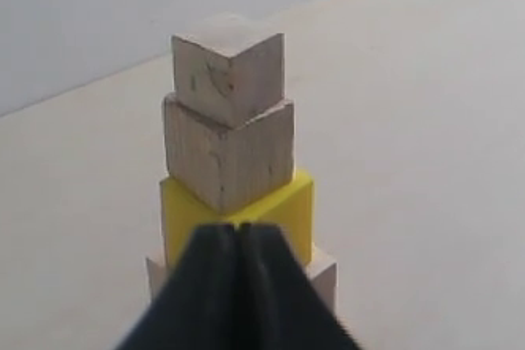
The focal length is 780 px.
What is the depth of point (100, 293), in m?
0.542
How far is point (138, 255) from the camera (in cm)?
57.5
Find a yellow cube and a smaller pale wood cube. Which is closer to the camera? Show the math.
Yellow cube: at (287, 208), depth ~ 40.6 cm
Smaller pale wood cube: at (226, 62), depth ~ 35.6 cm
Compare the depths: 35.6 < 40.6
Closer to the camera: smaller pale wood cube
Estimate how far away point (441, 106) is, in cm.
74.6
